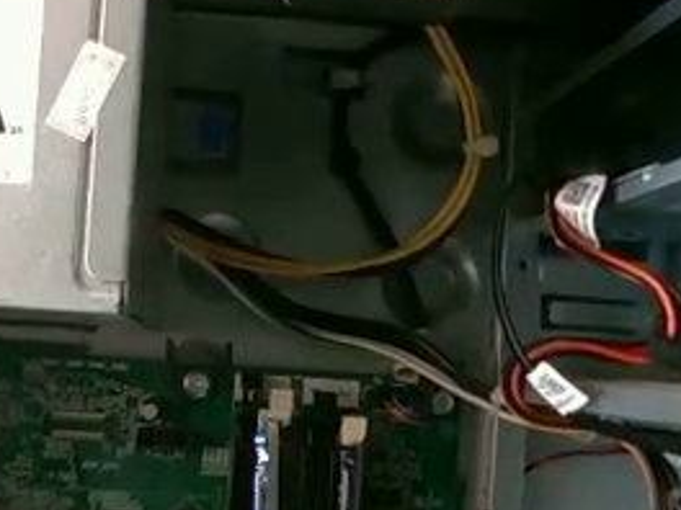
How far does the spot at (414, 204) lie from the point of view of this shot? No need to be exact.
32 cm

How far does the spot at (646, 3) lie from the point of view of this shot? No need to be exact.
27 cm

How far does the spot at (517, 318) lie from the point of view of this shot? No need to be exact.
32 cm

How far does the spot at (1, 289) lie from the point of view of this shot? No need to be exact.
16 cm

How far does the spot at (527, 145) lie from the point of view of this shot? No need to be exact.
32 cm

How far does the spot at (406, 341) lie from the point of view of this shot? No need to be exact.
30 cm

